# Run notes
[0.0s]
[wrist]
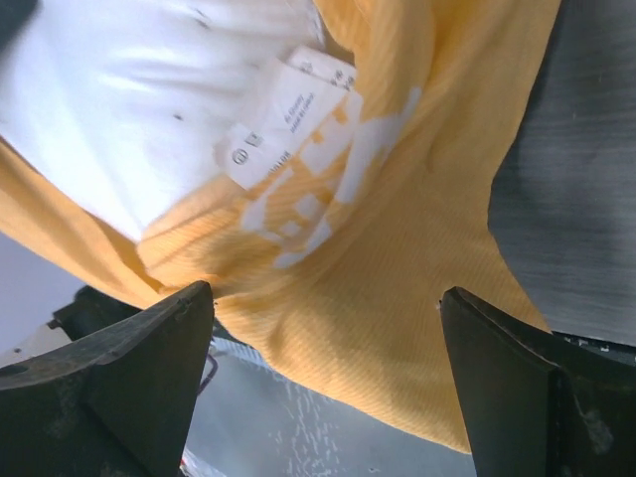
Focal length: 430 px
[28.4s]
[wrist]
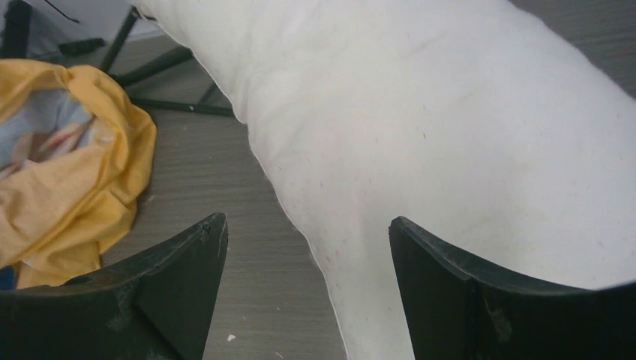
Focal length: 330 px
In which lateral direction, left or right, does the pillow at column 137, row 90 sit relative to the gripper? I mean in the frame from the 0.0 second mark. left
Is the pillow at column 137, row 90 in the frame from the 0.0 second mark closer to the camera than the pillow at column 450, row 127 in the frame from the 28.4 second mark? yes
